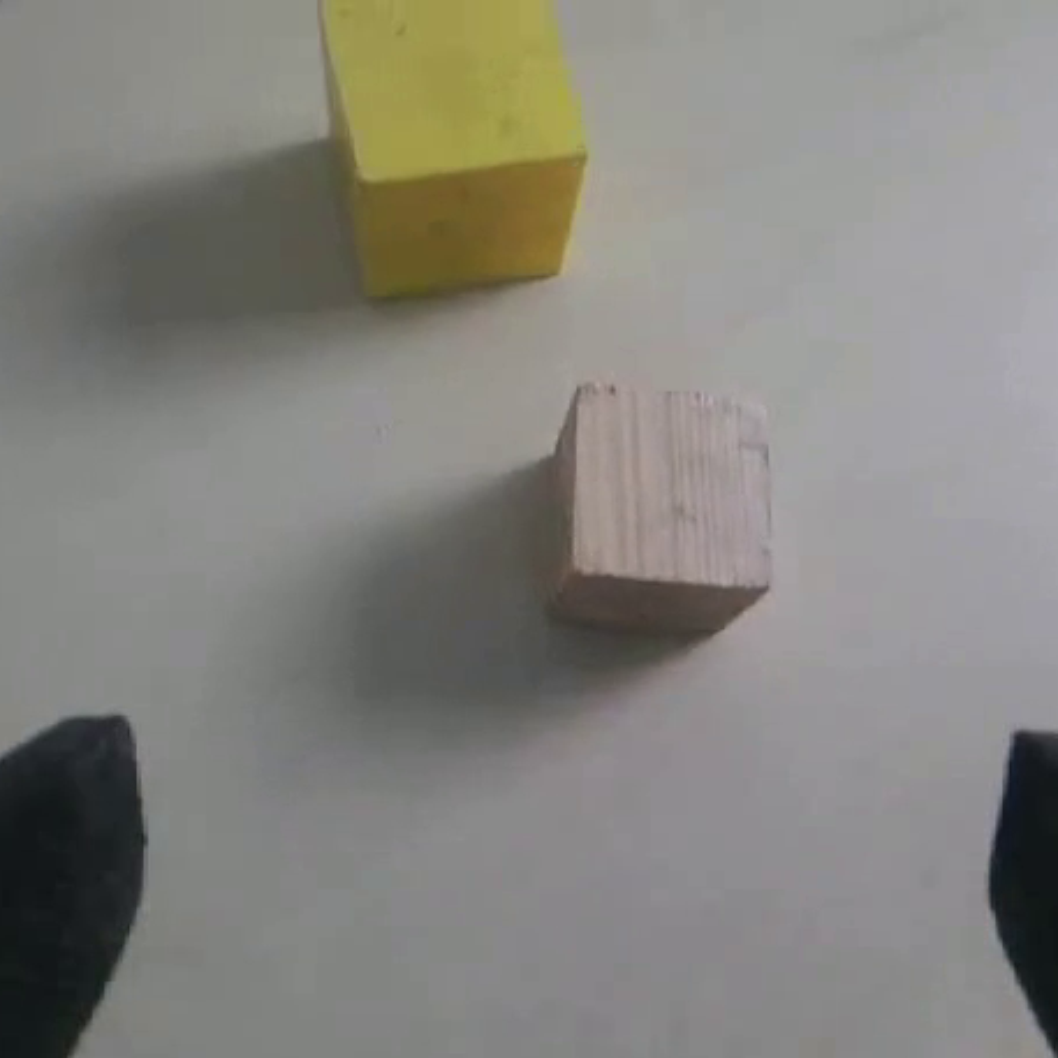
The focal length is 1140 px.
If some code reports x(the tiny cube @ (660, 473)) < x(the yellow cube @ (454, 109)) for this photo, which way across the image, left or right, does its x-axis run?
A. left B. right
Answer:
A
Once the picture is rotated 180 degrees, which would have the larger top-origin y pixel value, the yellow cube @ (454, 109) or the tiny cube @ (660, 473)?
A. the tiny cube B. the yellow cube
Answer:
B
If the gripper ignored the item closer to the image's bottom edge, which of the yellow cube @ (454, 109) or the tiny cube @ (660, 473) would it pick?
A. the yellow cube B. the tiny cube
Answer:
A
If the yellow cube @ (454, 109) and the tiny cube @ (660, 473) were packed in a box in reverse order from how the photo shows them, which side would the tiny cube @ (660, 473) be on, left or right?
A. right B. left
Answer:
B
